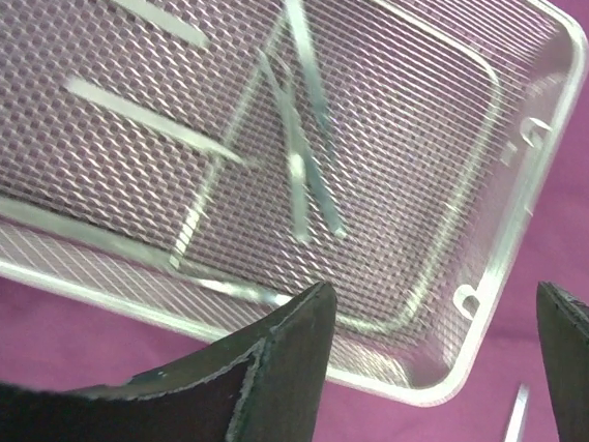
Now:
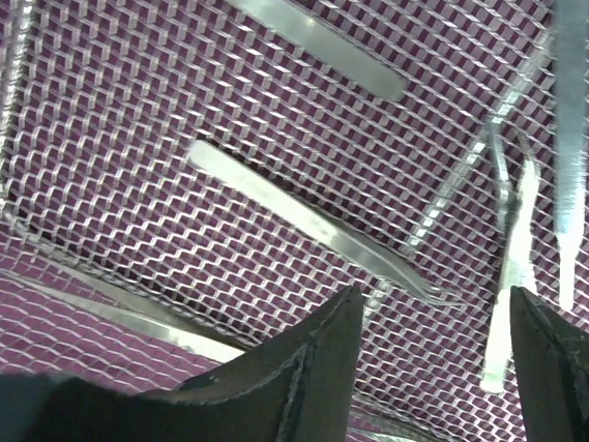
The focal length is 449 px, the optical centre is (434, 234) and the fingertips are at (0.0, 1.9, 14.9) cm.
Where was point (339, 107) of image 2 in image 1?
[166, 51]
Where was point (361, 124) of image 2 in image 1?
[181, 60]
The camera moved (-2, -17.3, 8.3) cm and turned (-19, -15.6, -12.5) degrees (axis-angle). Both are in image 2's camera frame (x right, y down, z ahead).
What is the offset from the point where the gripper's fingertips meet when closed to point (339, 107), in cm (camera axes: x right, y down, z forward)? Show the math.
Match in image 1: (166, 51)
Lens distortion: small
With the camera's turn undone = (166, 51) rotated by (19, 15.6, 12.5) degrees = (336, -173)
Disparity in y = -173 − 107 = -280 px
Pixels from centre = -173 − 234 = -407 px
Depth = (focal length × move down − pixels from centre × move ahead) ÷ disparity = (449 × (-17.3) − (-407) × 8.3) ÷ (-280) = (-7767.7 − (-3378.1)) ÷ (-280) = -4389.6 ÷ (-280) = 15.7 cm
Right of the camera = (x − centre x) × depth ÷ focal length = (339 − 434) × 15.7 ÷ 449 = -3.3 cm
Down from the camera = (y − centre y) × depth ÷ focal length = (107 − 234) × 15.7 ÷ 449 = -4.4 cm
Offset = (right, down, depth) − fingertips = (-3.3, -4.4, 15.7) − (0.0, 1.9, 14.9) = (-3.3, -6.3, 0.8) cm
Would closing now pinch that exact spot? no
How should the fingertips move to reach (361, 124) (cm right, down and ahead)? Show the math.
Match in image 1: (181, 60)
Lens distortion: small
With the camera's turn undone = (181, 60) rotated by (19, 15.6, 12.5) degrees = (350, -159)
Disparity in y = -159 − 124 = -283 px
Pixels from centre = -159 − 234 = -393 px
Depth = (focal length × move down − pixels from centre × move ahead) ÷ disparity = (449 × (-17.3) − (-393) × 8.3) ÷ (-283) = (-7767.7 − (-3261.9)) ÷ (-283) = -4505.8 ÷ (-283) = 15.9 cm
Right of the camera = (x − centre x) × depth ÷ focal length = (361 − 434) × 15.9 ÷ 449 = -2.6 cm
Down from the camera = (y − centre y) × depth ÷ focal length = (124 − 234) × 15.9 ÷ 449 = -3.9 cm
Offset = (right, down, depth) − fingertips = (-2.6, -3.9, 15.9) − (0.0, 1.9, 14.9) = (-2.6, -5.8, 1.0) cm
Would closing now pinch that exact spot? no
